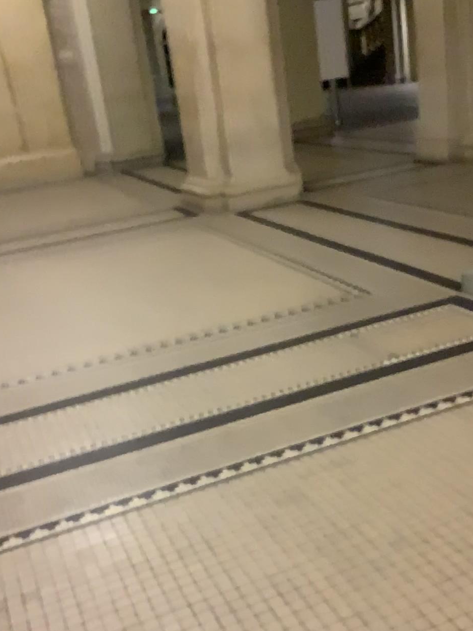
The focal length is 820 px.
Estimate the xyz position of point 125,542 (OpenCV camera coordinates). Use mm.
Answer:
(-335, 682, 2434)

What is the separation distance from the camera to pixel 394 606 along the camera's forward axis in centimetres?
196

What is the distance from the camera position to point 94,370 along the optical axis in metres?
3.93

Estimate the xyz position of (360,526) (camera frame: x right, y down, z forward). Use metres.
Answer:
(0.36, 0.61, 2.32)

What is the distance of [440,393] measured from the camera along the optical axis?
10.2ft

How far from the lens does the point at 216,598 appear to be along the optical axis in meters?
2.10

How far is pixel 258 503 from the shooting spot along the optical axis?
2536 millimetres

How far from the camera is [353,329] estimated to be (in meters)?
3.95

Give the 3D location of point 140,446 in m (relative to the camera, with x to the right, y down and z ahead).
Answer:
(-0.36, 0.50, 3.06)

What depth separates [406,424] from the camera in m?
2.91

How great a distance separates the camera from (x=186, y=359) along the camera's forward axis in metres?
3.90

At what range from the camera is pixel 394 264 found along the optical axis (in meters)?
4.91
